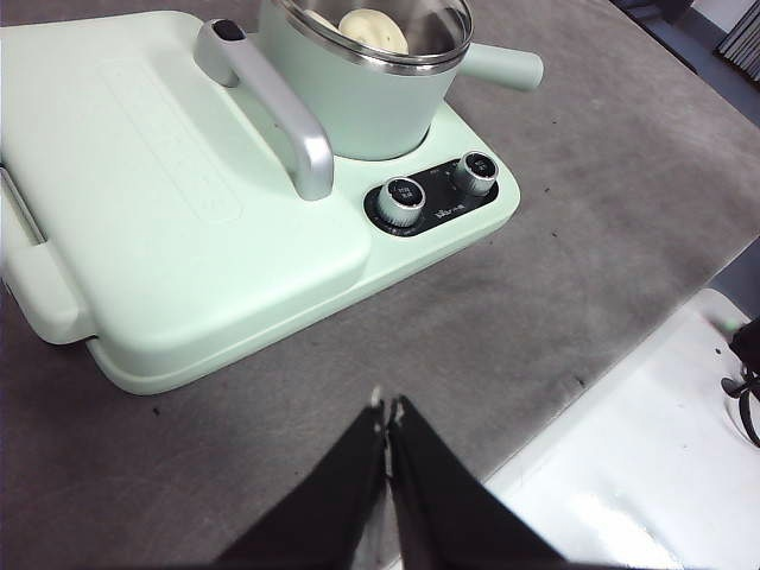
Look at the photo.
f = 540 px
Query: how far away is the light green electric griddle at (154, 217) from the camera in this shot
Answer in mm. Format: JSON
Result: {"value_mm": 298}
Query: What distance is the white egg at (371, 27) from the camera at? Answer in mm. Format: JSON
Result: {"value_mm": 404}
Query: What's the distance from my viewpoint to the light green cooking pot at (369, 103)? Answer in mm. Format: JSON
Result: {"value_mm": 380}
